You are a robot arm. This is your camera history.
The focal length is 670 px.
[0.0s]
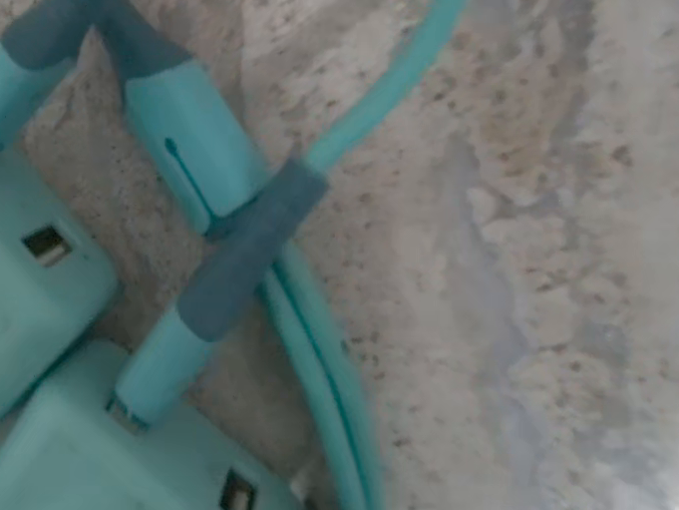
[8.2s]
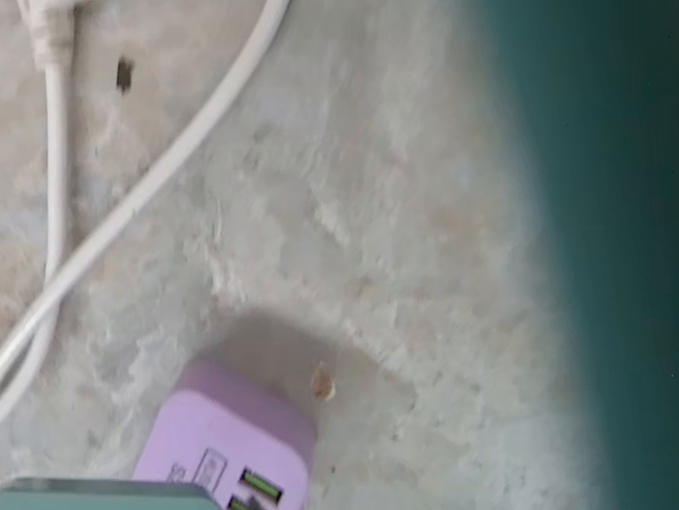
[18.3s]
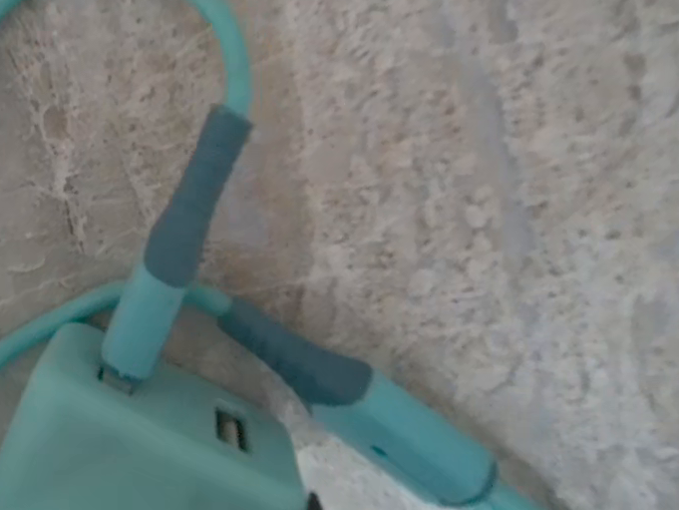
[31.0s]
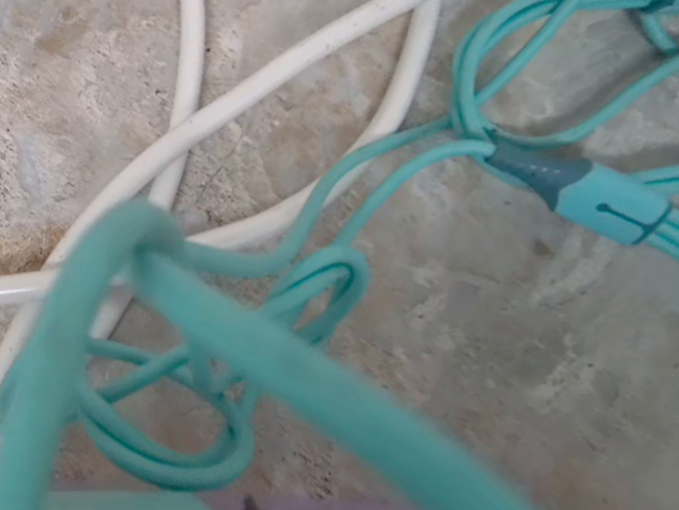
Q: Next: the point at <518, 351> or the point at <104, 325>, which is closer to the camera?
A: The point at <104, 325> is closest.
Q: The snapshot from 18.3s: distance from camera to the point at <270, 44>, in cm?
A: It's about 10.6 cm away.
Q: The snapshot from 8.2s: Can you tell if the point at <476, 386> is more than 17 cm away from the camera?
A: Yes
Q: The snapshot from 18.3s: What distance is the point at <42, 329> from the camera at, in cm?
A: It's about 10.7 cm away.
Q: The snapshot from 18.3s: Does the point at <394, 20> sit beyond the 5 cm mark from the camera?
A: Yes
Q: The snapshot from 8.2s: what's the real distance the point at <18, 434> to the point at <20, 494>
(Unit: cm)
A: It comes to 17.1 cm.
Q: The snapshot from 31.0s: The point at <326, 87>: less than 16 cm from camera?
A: No
